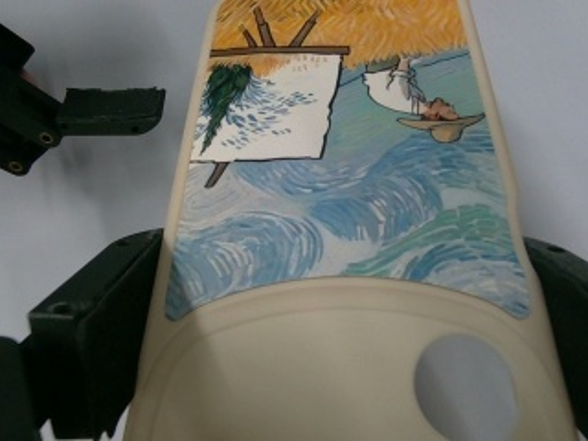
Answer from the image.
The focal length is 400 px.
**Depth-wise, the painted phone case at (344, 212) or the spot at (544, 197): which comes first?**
the painted phone case at (344, 212)

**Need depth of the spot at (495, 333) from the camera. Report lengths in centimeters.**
6.9 cm

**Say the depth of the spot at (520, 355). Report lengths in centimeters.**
6.8 cm

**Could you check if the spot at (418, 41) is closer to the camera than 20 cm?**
yes

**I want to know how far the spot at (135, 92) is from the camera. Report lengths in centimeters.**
16.7 cm

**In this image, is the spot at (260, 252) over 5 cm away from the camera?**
yes

